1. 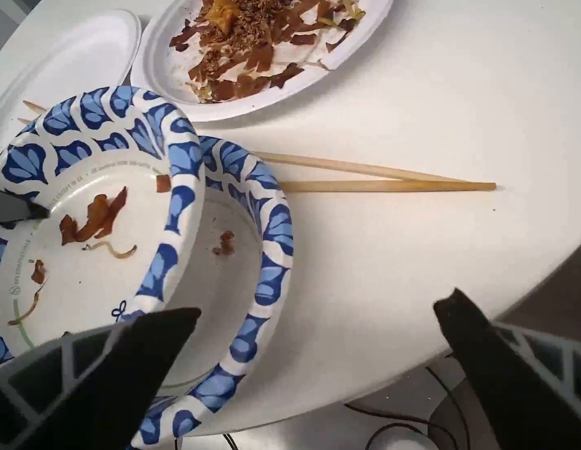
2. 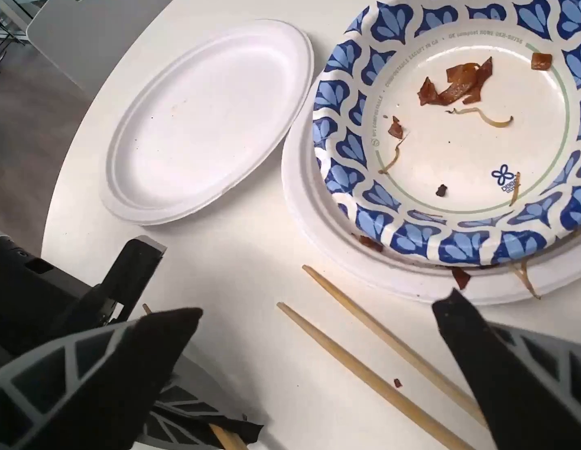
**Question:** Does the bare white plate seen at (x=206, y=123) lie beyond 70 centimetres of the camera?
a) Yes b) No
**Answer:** b) No

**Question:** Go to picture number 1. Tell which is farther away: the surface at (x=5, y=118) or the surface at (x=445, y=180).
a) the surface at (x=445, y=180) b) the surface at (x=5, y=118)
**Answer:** b) the surface at (x=5, y=118)

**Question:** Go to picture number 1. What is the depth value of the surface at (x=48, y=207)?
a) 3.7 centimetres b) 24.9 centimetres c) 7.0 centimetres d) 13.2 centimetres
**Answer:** b) 24.9 centimetres

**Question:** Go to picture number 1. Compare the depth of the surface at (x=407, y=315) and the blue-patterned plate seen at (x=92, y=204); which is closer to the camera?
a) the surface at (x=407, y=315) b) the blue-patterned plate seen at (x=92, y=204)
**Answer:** a) the surface at (x=407, y=315)

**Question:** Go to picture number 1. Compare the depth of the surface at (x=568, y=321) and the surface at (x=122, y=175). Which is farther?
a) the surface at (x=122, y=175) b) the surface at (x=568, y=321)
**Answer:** b) the surface at (x=568, y=321)

